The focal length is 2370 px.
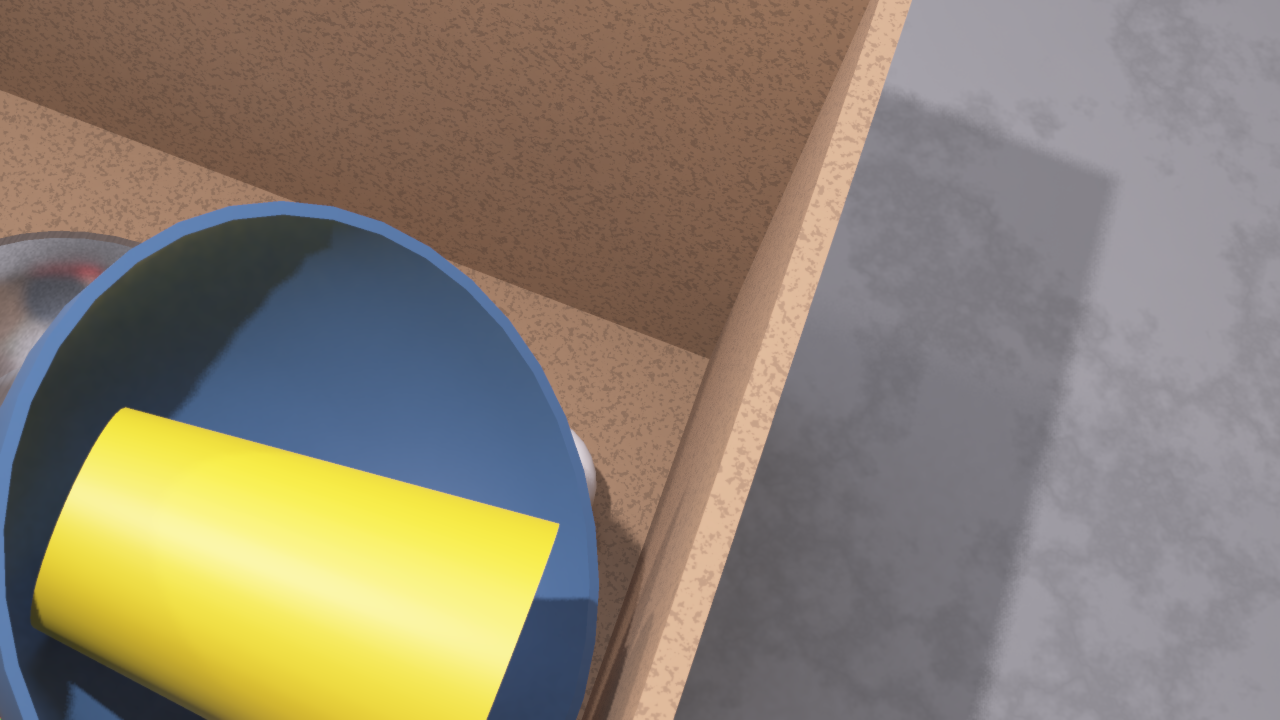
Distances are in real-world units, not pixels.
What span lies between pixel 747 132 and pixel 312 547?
0.709 ft

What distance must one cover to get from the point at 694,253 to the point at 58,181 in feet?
0.653

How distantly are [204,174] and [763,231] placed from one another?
0.184m

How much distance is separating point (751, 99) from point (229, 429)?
0.560 ft

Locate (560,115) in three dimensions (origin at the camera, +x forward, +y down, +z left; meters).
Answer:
(0.664, -0.068, 0.022)

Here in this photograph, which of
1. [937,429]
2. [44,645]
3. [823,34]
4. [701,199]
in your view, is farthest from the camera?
[937,429]

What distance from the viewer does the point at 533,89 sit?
658mm

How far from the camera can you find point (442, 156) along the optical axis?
69.8cm

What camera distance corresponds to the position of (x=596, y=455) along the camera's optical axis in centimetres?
72.0

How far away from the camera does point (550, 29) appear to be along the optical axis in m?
0.634

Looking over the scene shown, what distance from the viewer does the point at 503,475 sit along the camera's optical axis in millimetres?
569

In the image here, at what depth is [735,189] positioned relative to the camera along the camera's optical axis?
667mm

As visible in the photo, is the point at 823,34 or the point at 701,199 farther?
the point at 701,199

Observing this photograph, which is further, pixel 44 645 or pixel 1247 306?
pixel 1247 306

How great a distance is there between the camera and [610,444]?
0.722 m

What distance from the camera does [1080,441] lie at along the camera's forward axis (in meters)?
0.759

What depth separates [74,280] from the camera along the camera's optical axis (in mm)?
699

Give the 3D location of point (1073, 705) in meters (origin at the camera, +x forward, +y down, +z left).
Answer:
(0.713, 0.104, -0.130)

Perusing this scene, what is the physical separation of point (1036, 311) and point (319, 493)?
35.6cm

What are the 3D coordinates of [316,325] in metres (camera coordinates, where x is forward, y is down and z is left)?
(0.554, -0.008, 0.076)

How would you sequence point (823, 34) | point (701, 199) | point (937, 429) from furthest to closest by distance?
point (937, 429) → point (701, 199) → point (823, 34)

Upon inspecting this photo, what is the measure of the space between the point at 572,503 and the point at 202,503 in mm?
108
